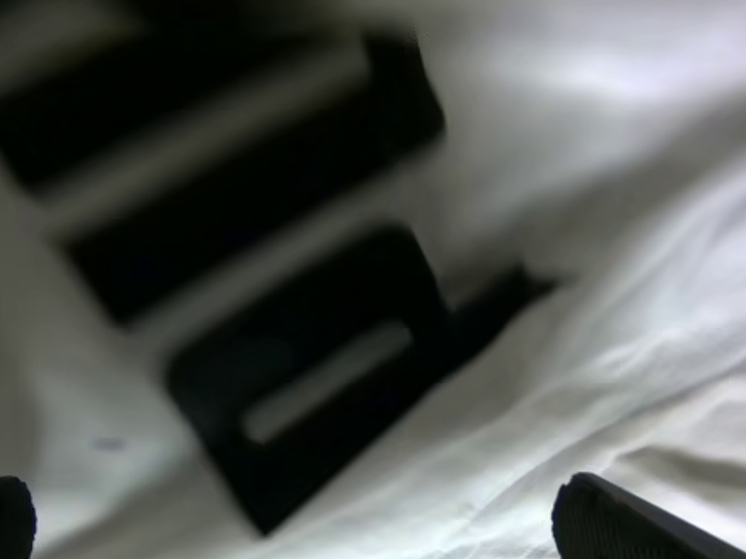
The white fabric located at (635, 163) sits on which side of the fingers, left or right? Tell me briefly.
Right, judging by the image.

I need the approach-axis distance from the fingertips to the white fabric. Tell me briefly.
I'd say 6.1 centimetres.

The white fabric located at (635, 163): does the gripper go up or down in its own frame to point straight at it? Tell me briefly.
Go up.

